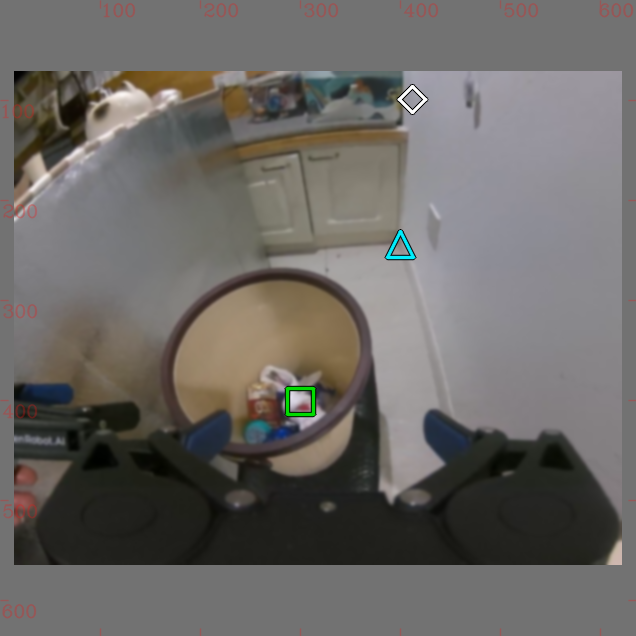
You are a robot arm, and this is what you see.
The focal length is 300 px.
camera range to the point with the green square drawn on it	0.472 metres
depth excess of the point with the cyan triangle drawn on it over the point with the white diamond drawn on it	0.458 metres
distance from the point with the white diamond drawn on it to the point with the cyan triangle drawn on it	0.595 metres
